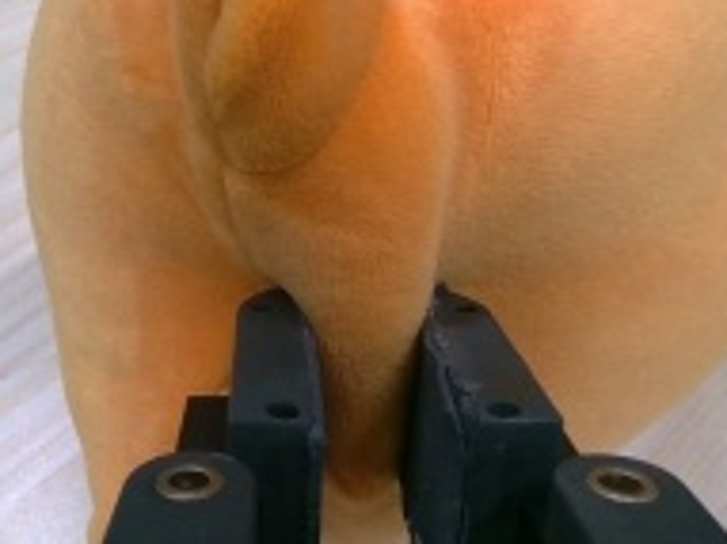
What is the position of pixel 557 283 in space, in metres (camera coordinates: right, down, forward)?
(0.023, 0.002, 0.104)

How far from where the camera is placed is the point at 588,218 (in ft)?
0.326

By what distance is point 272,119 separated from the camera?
3.16 inches

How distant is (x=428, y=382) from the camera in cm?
8.9

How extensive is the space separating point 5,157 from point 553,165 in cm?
17.6

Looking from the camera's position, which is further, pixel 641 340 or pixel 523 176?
pixel 641 340

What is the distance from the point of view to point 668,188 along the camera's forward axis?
102 millimetres

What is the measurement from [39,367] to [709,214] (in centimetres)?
14.1

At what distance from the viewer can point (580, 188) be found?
0.097 meters

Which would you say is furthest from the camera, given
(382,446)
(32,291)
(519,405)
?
(32,291)

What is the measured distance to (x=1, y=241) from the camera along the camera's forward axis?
203 millimetres

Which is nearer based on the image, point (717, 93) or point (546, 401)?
point (546, 401)

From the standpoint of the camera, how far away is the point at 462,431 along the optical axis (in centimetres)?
7.7

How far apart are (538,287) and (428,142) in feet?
0.092

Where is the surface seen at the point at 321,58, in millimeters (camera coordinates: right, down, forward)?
(-4, -20, 78)

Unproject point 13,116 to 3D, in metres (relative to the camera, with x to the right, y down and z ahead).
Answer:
(-0.101, -0.045, 0.233)

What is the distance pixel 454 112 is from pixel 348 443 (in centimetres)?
4.0

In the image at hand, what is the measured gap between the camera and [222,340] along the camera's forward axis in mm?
103

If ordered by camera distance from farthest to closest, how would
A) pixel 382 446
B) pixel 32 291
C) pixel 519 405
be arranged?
pixel 32 291 > pixel 382 446 > pixel 519 405

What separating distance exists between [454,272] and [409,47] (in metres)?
0.029

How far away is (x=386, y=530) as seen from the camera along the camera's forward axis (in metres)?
0.110

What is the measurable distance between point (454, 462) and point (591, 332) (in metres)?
0.041
